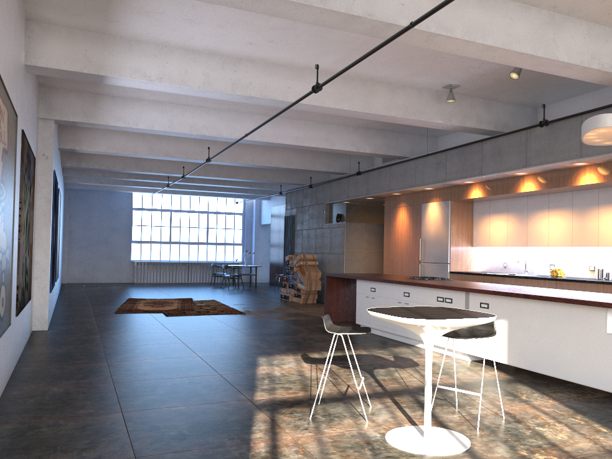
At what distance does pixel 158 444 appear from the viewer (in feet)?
12.8

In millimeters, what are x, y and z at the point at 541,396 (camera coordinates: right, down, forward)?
(2317, 1642, 5308)

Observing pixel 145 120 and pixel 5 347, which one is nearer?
pixel 5 347

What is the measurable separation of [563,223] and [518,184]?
97 cm

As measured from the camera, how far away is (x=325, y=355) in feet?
24.0

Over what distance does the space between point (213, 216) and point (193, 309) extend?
456 inches

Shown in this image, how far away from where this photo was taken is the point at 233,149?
43.9 ft

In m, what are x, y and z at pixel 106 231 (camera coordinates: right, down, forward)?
(-7.80, 0.10, 21.87)

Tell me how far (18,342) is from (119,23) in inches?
157

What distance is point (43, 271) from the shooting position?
922 cm

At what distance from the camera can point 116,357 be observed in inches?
276

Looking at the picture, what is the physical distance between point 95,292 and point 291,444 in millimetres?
14633

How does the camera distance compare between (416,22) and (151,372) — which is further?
(151,372)

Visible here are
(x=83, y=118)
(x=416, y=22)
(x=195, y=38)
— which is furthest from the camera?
(x=83, y=118)

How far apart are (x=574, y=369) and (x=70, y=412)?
15.6ft

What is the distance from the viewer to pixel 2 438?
13.1ft

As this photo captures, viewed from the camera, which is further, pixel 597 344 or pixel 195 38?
pixel 195 38

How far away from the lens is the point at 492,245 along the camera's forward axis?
411 inches

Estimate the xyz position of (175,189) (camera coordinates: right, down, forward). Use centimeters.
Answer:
(-460, -140, 1964)

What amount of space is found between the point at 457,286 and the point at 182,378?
360 centimetres

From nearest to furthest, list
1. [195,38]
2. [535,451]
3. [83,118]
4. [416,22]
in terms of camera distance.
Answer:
1. [535,451]
2. [416,22]
3. [195,38]
4. [83,118]

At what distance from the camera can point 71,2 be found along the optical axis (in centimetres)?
600

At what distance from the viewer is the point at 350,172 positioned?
44.8 ft
